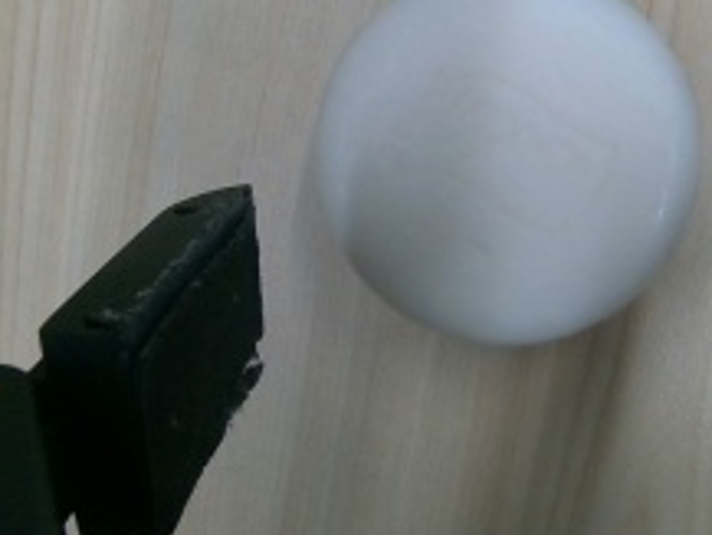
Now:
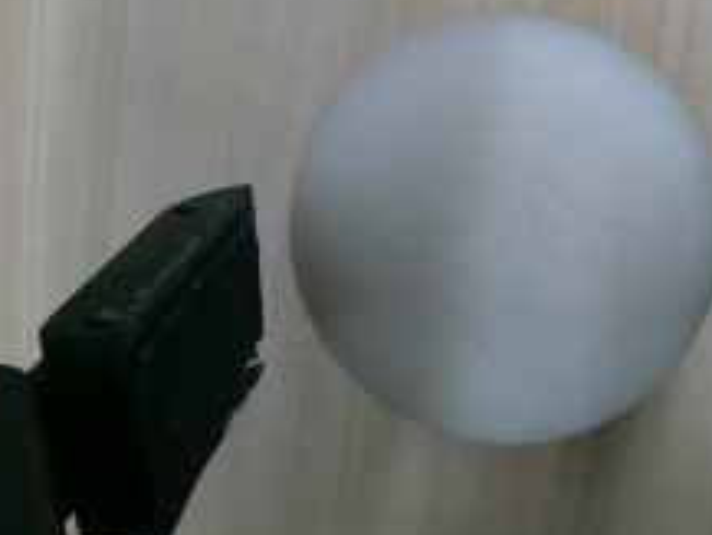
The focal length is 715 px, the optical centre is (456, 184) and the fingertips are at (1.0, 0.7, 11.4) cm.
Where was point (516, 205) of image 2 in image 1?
[516, 121]
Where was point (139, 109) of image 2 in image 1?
[183, 59]
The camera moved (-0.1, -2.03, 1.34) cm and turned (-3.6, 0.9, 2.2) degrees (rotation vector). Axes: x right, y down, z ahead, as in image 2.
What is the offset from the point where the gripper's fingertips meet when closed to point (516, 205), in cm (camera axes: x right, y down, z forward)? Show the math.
Match in image 1: (516, 121)
Lens distortion: small
Without the rotation = (516, 121) rotated by (3.6, -0.9, -2.2) degrees = (502, 73)
Shift in y = 73 - 205 = -132 px
Pixels from centre = 73 - 184 = -111 px
Depth = (focal length * move down - pixels from centre * move ahead) / shift = (715 * (-2.03) - (-111) * 1.34) / (-132) = (-1451.45 - (-148.74)) / (-132) = -1302.71 / (-132) = 9.9 cm
Right of the camera = (x - centre x) * depth / focal length = (516 - 456) * 9.9 / 715 = 0.8 cm
Down from the camera = (y - centre y) * depth / focal length = (205 - 184) * 9.9 / 715 = 0.3 cm
From the fingertips = (right, down, depth) - fingertips = (0.8, 0.3, 9.9) - (1.0, 0.7, 11.4) = (-0.2, -0.4, -1.5) cm
Between the fingers? yes
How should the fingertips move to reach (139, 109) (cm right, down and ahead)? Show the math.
Match in image 1: (183, 59)
Lens distortion: small
Without the rotation = (183, 59) rotated by (3.6, -0.9, -2.2) degrees = (161, 22)
Shift in y = 22 - 109 = -87 px
Pixels from centre = 22 - 184 = -162 px
Depth = (focal length * move down - pixels from centre * move ahead) / shift = (715 * (-2.03) - (-162) * 1.34) / (-87) = (-1451.45 - (-217.08)) / (-87) = -1234.37 / (-87) = 14.2 cm
Right of the camera = (x - centre x) * depth / focal length = (139 - 456) * 14.2 / 715 = -6.3 cm
Down from the camera = (y - centre y) * depth / focal length = (109 - 184) * 14.2 / 715 = -1.5 cm
From the fingertips = (right, down, depth) - fingertips = (-6.3, -1.5, 14.2) - (1.0, 0.7, 11.4) = (-7.3, -2.2, 2.8) cm
Between the fingers? no
